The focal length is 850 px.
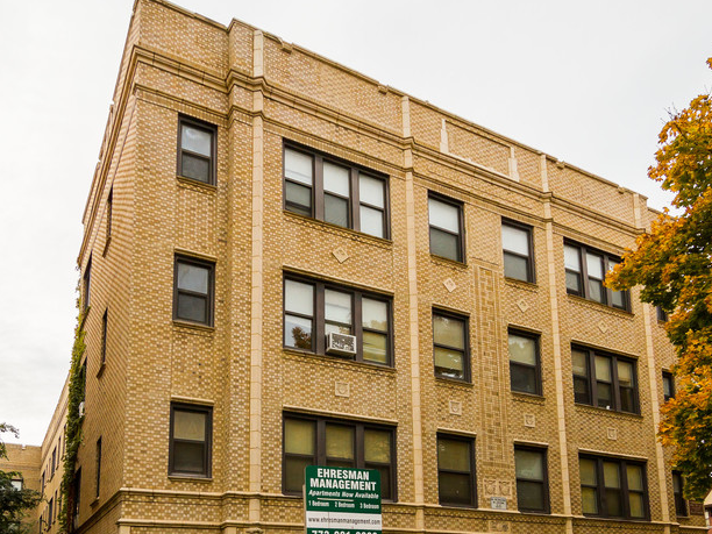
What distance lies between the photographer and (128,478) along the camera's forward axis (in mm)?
16889

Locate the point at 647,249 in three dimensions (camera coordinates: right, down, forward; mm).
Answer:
(5739, -341, 16721)

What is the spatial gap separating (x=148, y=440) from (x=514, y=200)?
43.3 feet

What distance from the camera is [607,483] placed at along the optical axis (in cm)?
2472

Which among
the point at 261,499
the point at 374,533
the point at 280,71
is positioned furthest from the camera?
the point at 280,71

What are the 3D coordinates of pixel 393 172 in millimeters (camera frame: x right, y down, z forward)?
(1017, -2518, 23005)

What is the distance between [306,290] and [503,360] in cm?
616

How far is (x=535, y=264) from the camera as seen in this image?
25.1m

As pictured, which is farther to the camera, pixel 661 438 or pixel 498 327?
pixel 498 327

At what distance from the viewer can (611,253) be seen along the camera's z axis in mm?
27448

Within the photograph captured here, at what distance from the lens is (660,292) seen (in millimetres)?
16906

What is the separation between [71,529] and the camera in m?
25.3

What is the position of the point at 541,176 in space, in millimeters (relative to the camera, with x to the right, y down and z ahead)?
(5718, -2787, 26330)

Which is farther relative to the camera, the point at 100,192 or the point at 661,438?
the point at 100,192

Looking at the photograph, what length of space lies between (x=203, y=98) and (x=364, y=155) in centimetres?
449

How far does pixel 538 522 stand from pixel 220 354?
32.3ft

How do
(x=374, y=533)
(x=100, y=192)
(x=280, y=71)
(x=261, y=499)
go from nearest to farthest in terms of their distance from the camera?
(x=374, y=533), (x=261, y=499), (x=280, y=71), (x=100, y=192)

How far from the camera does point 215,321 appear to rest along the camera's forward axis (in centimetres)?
1915

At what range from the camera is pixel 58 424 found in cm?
4130

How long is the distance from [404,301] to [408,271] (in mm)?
852

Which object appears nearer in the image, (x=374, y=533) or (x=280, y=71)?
(x=374, y=533)

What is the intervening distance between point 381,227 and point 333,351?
13.2 feet

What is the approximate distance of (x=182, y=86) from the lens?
20272 millimetres
